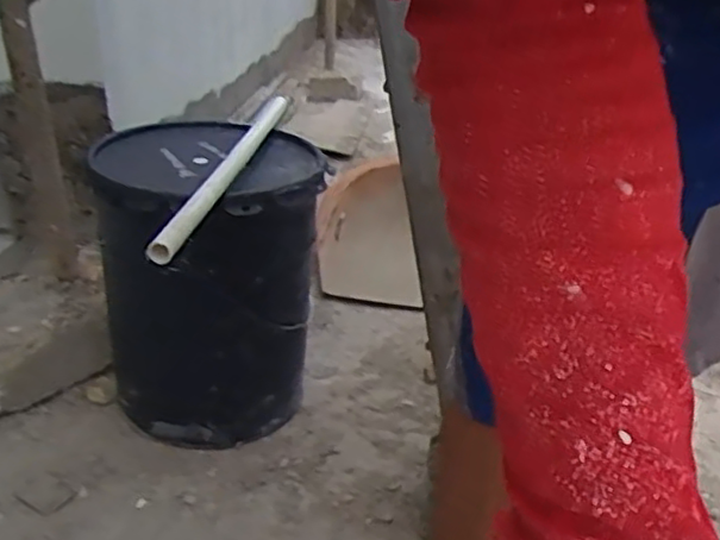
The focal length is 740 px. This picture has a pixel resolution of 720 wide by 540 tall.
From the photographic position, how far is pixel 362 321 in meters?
1.344

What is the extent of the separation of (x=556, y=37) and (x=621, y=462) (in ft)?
0.442

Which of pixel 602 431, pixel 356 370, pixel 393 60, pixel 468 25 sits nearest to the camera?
pixel 602 431

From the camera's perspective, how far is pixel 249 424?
3.234ft

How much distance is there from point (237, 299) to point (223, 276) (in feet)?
0.111

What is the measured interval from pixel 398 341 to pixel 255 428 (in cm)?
34.0

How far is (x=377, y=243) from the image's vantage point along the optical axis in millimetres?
1649

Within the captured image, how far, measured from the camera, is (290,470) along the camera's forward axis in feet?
3.126

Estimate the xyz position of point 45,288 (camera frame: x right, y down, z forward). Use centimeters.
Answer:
(-47.7, 2.8, 112.7)

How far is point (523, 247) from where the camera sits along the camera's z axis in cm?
24.3

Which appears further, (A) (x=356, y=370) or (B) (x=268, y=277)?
(A) (x=356, y=370)

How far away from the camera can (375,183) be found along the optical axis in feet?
5.451

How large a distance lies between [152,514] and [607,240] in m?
0.791

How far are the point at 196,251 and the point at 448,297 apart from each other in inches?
11.62

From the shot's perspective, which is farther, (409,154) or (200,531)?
(200,531)

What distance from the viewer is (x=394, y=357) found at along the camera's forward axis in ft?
3.998

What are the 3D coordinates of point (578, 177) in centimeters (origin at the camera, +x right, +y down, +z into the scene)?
(7.0, -3.0, 23.9)

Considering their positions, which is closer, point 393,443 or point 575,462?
point 575,462

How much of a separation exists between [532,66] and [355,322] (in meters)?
1.111

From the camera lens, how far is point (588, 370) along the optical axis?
229mm

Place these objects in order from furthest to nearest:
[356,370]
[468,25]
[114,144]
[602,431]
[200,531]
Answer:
[356,370]
[114,144]
[200,531]
[468,25]
[602,431]

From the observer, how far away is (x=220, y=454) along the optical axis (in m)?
0.994

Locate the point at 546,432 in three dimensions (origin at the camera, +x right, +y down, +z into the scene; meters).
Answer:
(0.058, 0.050, 0.230)
